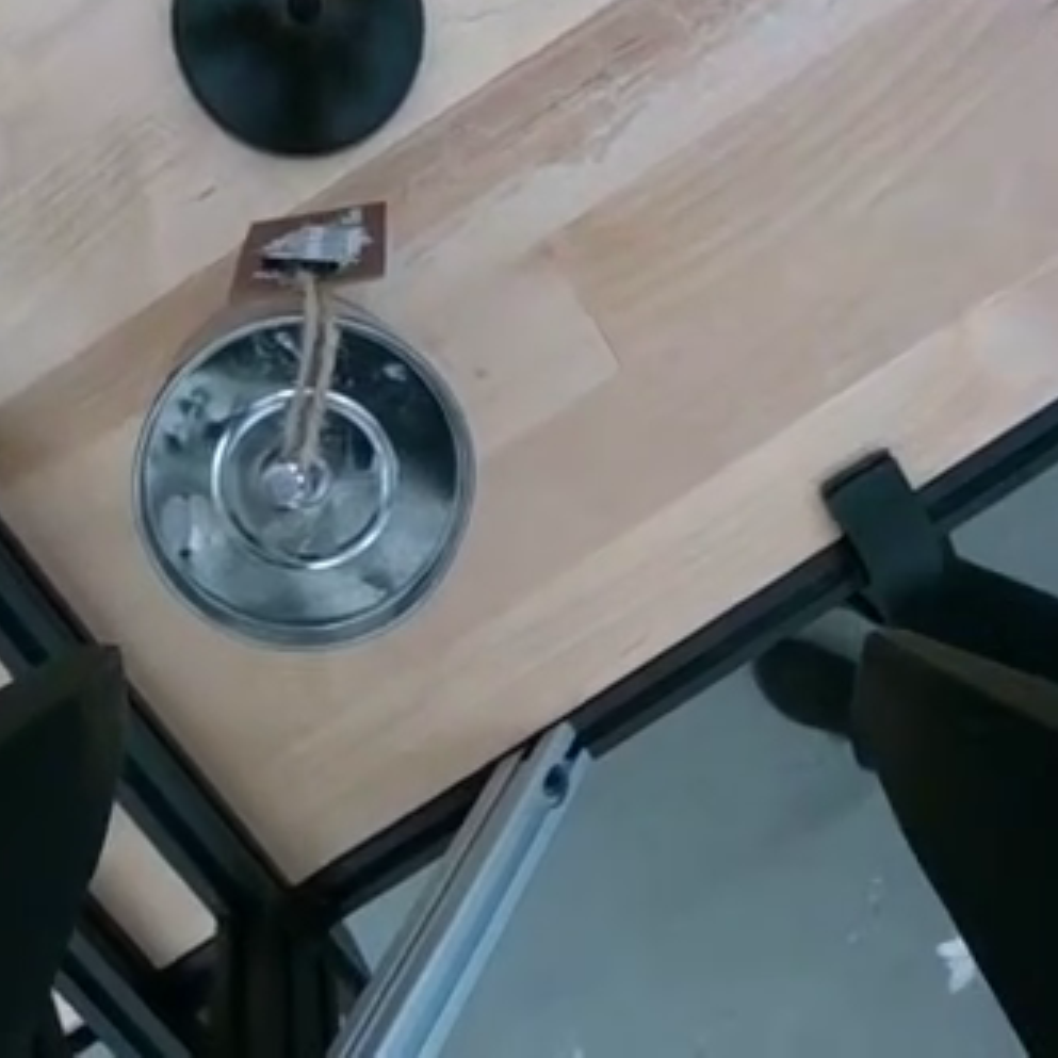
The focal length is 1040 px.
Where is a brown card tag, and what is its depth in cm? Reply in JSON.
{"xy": [327, 244], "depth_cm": 23.6}
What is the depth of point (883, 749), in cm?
10.1
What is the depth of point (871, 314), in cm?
32.4
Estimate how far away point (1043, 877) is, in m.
0.080
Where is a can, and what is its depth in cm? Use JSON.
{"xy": [305, 560], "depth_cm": 23.0}
